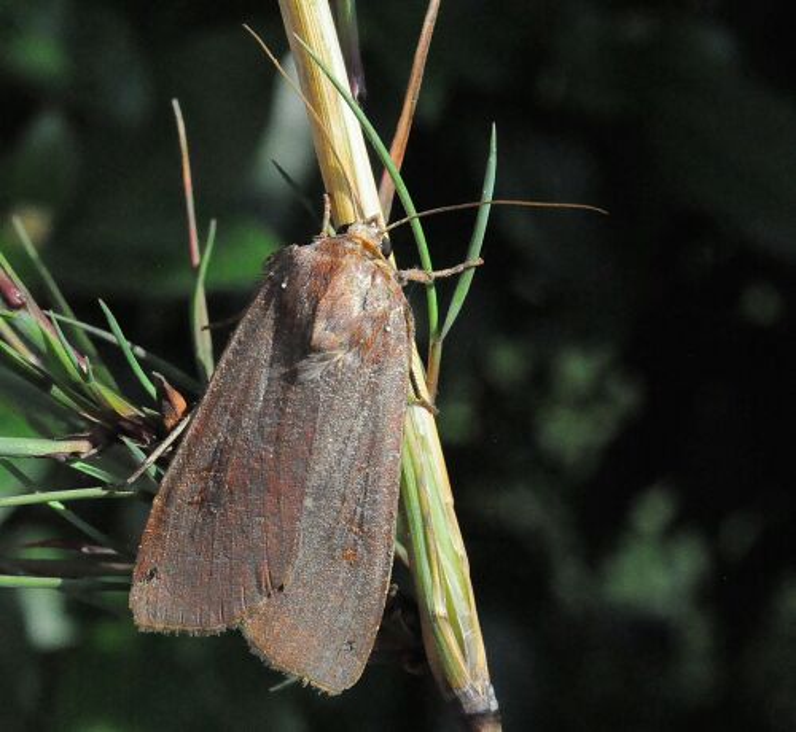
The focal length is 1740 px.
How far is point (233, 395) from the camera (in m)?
0.131
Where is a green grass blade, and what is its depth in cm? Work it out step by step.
Pixel: (398, 186)
Opposite edges: (296, 37), (437, 336)
Size in the image = sqrt((437 - 296)^2 + (336 - 37)^2) = 331 px
Real size: about 2.0 cm
Distance from the camera = focal length * real size / size in the image = 1740 * 2.0 / 331 = 10.5 cm
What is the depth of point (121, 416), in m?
0.110
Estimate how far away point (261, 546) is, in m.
0.124
